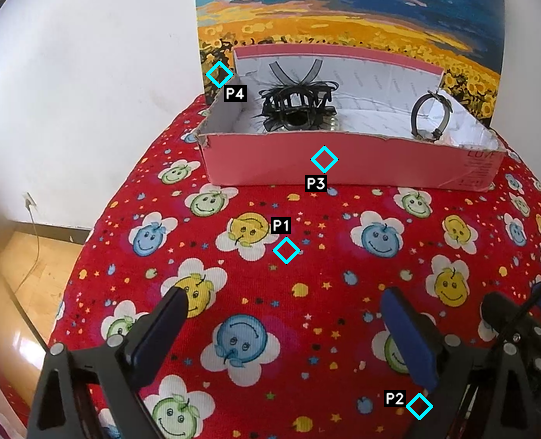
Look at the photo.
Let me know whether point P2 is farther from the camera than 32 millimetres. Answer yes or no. yes
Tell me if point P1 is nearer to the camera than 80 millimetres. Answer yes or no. no
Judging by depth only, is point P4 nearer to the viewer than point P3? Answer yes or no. no
